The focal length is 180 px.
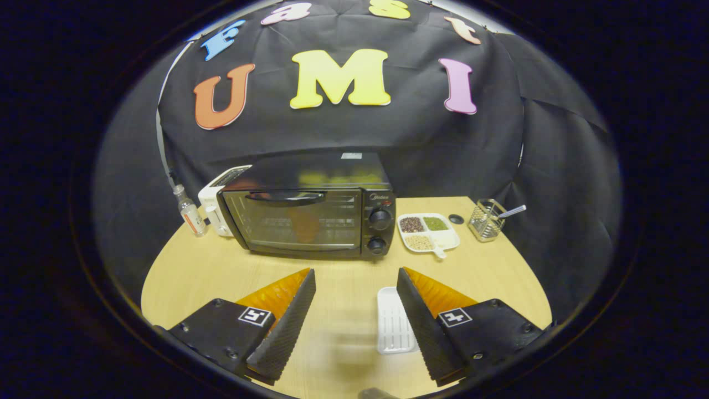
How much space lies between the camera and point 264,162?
0.423 metres

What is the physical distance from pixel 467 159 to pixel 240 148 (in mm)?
936

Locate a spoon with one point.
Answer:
(513, 211)

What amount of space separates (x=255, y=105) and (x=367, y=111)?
1.399 ft

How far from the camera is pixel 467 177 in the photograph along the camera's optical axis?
0.691 metres

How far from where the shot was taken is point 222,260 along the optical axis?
1.100 ft

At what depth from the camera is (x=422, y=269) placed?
1.155ft

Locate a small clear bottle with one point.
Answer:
(189,216)

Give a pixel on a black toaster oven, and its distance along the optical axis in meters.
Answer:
(310,213), 0.304 meters

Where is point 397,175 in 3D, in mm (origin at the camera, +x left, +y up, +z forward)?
(-147, 120, 675)

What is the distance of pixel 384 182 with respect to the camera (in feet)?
0.957

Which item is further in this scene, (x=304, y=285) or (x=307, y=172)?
(x=307, y=172)

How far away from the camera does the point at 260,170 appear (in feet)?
1.187

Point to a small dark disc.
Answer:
(456, 219)

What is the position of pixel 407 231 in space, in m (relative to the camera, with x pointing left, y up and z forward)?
(-0.126, -0.086, 0.447)

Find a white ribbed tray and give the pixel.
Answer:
(392,321)

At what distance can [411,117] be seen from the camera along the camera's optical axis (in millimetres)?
564

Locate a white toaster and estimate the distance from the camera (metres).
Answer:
(213, 202), 0.338 metres

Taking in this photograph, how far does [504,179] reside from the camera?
26.72 inches

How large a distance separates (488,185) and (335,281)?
0.824 meters

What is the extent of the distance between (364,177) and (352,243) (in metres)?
0.150

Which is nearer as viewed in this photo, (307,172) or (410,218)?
(307,172)

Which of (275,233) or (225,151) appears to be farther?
(225,151)
